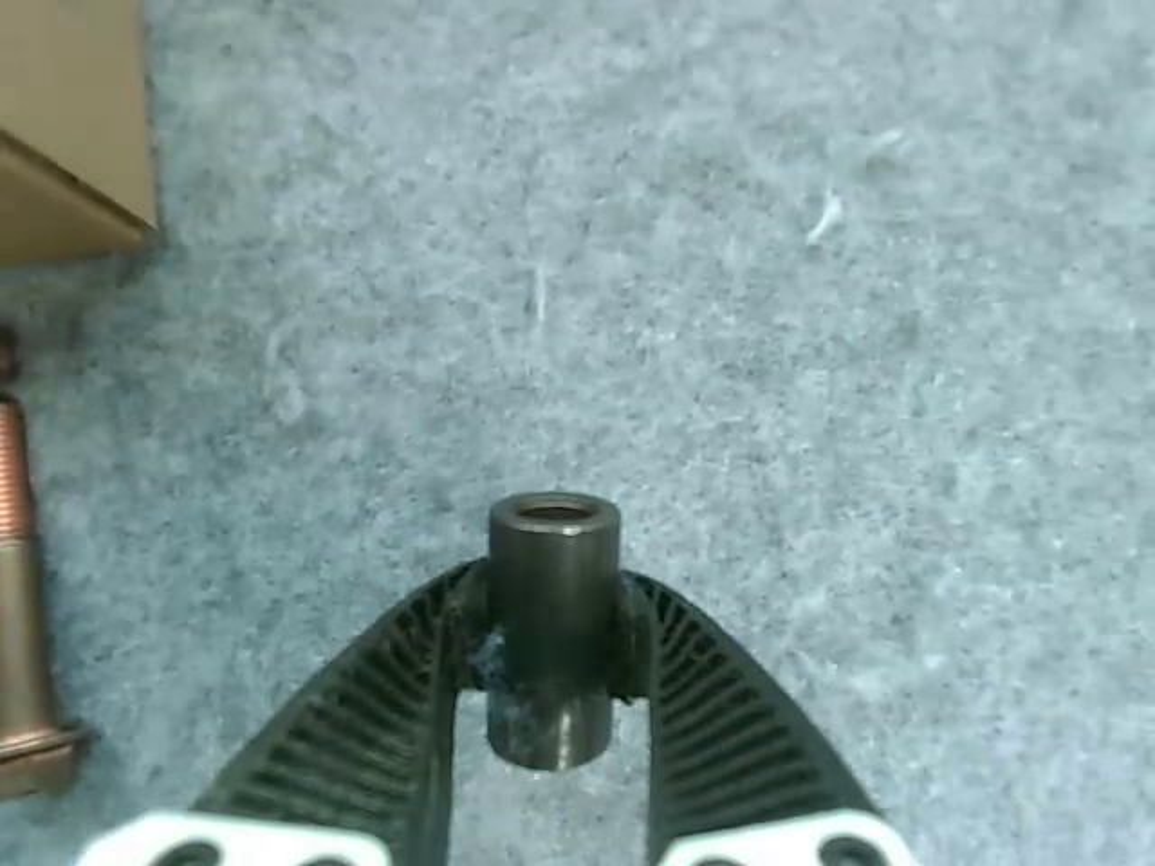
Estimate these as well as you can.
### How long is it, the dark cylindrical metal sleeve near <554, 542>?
Around 3.9cm.

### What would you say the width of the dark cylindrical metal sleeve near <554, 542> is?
Around 1.6cm.

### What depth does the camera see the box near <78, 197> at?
Around 14.3cm.

